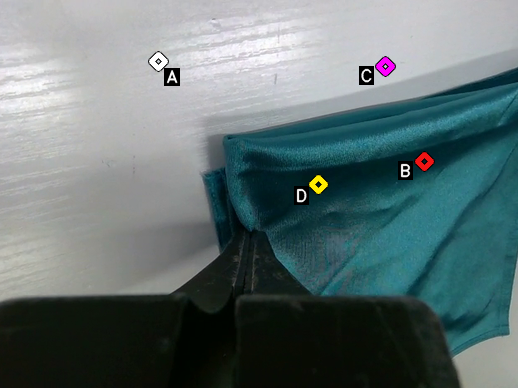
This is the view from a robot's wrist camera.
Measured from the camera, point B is 0.190 m away.
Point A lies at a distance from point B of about 0.154 m.
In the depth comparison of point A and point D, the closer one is point A.
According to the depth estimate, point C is 0.162 m from the camera.
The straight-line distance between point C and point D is 0.068 m.
